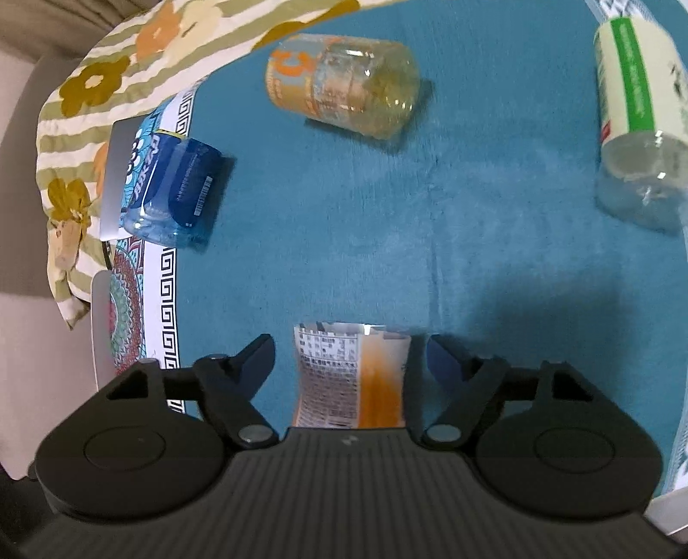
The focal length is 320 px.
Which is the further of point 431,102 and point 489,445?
point 431,102

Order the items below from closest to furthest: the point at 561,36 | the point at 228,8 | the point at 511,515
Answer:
the point at 511,515, the point at 561,36, the point at 228,8

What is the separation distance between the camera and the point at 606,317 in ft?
0.43

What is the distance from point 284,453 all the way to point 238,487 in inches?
0.48

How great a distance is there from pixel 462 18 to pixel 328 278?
217 mm

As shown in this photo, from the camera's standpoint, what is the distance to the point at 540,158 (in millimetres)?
151

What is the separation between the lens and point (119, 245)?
31.0 centimetres

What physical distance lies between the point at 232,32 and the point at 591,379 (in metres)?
0.84

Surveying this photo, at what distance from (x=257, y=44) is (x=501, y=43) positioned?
1.802ft

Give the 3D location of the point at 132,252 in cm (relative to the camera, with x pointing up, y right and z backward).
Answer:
(1.7, -24.4, -30.2)

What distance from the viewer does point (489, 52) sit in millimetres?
164

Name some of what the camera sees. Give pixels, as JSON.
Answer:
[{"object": "green-labelled cup", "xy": [641, 125]}]

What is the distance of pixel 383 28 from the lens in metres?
0.20

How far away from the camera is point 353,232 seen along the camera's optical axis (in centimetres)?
19.4

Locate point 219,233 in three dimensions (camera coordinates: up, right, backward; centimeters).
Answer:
(2.8, -10.4, -24.2)

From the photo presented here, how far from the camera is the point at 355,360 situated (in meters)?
0.12

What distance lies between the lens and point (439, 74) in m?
0.18

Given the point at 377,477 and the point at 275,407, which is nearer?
the point at 377,477
